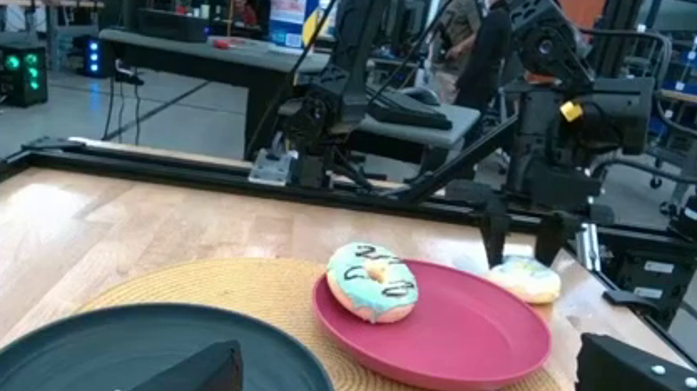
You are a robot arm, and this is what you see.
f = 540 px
Does the end effector need a leftward or rightward shift to align with the black plate at [67, 376]?
=> left
If I want the jaws centered on the black plate at [67, 376] vertically in the wrist view, how far up or down do I go? Roughly is fine. Write numbers in words.
=> down twelve centimetres
Sighting down the gripper, is the mint-green donut at [371, 278] within 5 centimetres of that line?
=> no
What's the forward offset of the mint-green donut at [371, 278] from the fingertips along the tool axis? Roughly is fine. Write numbers in words.
=> thirty-two centimetres
How much reach is still needed along the approach axis to get level with the black plate at [67, 376]? Roughly is fine. Write numbers in words.
=> eighteen centimetres
